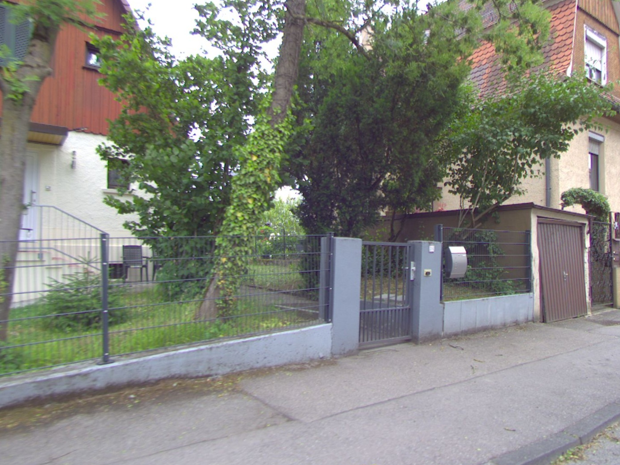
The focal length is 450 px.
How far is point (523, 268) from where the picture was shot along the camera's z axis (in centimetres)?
813

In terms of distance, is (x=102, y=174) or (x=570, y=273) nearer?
(x=570, y=273)

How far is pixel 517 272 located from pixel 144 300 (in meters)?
6.59

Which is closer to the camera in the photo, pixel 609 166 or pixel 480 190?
pixel 480 190

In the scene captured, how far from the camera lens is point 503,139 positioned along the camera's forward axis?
8.58 metres

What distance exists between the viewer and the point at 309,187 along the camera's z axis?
8990mm

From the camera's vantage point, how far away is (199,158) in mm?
7344

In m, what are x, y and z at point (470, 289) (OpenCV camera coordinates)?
(2.94, 1.00, 8.10)

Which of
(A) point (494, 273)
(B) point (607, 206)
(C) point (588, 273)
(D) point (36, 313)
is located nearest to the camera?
(D) point (36, 313)

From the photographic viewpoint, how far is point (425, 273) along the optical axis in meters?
6.24

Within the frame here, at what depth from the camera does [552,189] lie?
11.4m

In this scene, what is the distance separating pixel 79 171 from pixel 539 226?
10.2m

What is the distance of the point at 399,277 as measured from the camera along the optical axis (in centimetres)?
609

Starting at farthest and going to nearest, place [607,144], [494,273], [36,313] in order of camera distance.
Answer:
[607,144] > [494,273] > [36,313]

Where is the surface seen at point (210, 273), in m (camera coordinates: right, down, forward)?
(-0.98, 0.39, 4.40)

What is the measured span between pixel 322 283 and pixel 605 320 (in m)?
6.18

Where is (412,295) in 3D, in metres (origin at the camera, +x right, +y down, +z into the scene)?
(1.45, 0.86, 6.27)

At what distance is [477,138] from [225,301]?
5.71 m

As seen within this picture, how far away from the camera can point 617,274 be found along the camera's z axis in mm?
10146

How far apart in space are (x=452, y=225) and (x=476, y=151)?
4.98ft

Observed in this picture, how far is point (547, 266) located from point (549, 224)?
2.67ft

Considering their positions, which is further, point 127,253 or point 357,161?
point 127,253

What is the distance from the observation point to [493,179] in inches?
349
